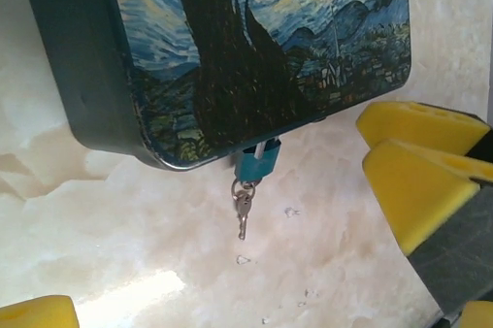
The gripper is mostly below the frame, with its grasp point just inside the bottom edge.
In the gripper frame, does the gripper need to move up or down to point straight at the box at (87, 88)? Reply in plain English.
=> In the end effector's frame, pointing straight at the box at (87, 88) requires the gripper to move up.
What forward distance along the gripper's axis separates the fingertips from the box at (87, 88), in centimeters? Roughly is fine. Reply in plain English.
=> Counting only the direction the gripper points, the box at (87, 88) is ahead of the jaw tips by 6 centimeters.
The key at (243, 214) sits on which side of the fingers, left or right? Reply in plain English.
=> Relative to my fingers, the key at (243, 214) is on my left.
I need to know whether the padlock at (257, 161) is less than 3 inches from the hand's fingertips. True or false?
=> False
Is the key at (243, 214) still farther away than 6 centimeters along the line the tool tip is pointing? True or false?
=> True
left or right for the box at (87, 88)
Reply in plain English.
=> The side of the gripper that the box at (87, 88) is on is the left.
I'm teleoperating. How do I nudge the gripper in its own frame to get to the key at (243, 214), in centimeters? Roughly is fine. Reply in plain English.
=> The TCP reaches the key at (243, 214) after a tool-frame translation of 2 centimeters to the left, 6 centimeters down and 14 centimeters forward.
